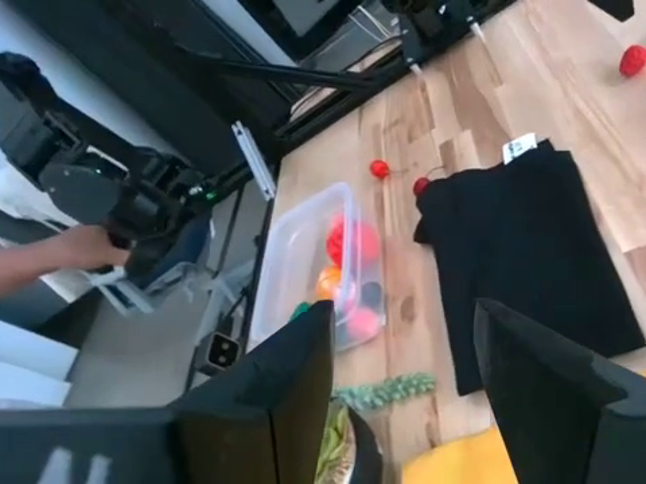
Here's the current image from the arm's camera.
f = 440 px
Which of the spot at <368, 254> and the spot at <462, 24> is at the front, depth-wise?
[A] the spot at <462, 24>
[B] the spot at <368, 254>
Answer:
B
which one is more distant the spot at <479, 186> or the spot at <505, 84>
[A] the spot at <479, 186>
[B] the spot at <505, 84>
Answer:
B
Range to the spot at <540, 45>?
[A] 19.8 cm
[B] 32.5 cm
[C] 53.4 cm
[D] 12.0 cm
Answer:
C
